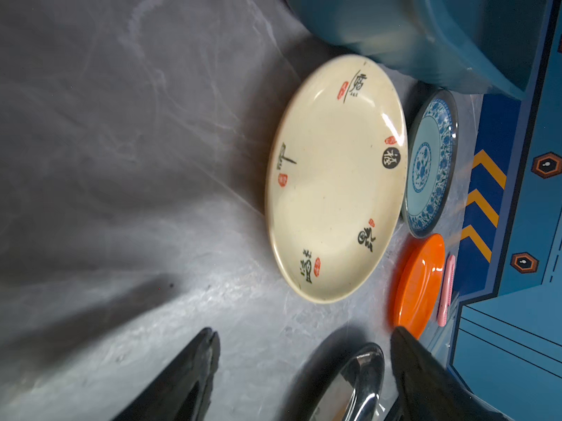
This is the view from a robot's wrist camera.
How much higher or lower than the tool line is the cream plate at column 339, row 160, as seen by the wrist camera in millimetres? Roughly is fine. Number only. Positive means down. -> -40
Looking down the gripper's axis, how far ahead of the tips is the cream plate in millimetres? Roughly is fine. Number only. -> 102
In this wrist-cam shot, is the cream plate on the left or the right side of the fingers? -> right
